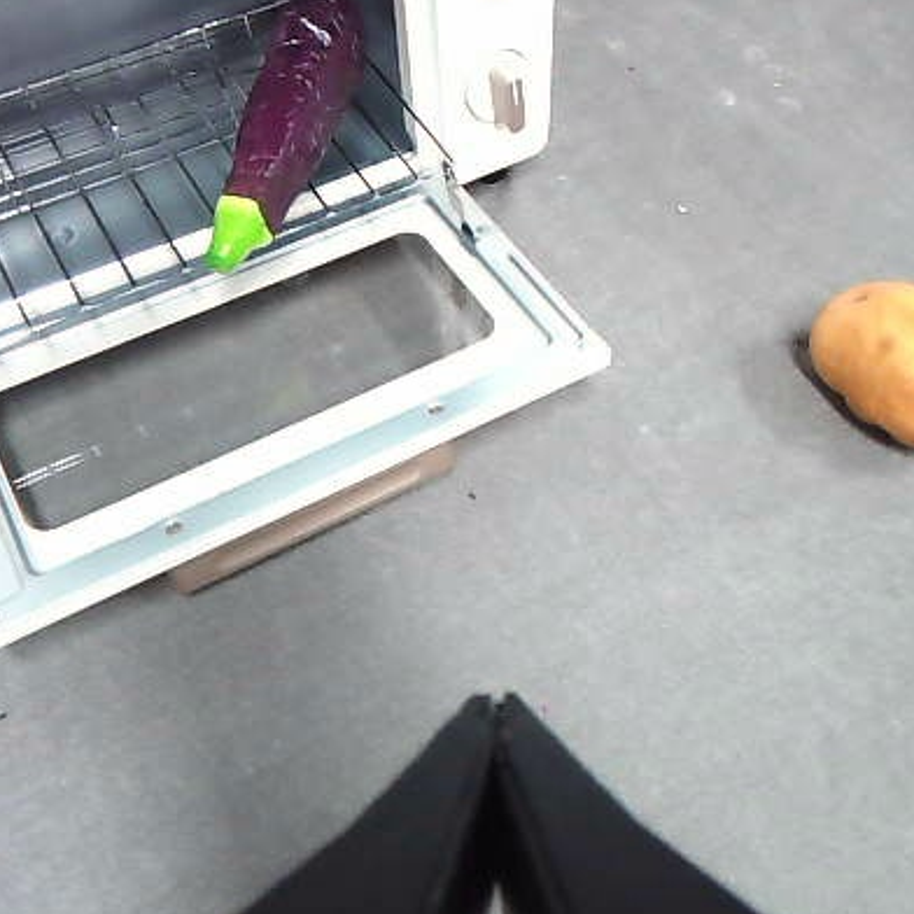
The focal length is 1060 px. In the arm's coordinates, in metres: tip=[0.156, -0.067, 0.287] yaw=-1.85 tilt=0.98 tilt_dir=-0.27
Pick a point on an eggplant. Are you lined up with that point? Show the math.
Eggplant: at (292, 115)
Going straight down, the gripper lands: below the image
Gap right in the image ≈ -0.093 m
Gap up in the image ≈ 0.371 m
Image right, in the arm's axes = (cos(yaw), sin(yaw)) = (cos(-1.85), sin(-1.85)) = (-0.276, -0.961)
Image up, in the arm's axes = (-sin(yaw), cos(yaw)) = (0.961, -0.276)
Move = gap right × image right + gap up × image up = -0.093 × (-0.276, -0.961) + 0.371 × (0.961, -0.276) = (0.382, -0.013) m
Goal = tip + move = (0.156, -0.067) + (0.382, -0.013) = (0.538, -0.080) m
Length of the move = √(0.382² + (-0.013)²) = 0.382 m
Lined up (within 0.02 m)? 0.382 ≥ 0.02, so no
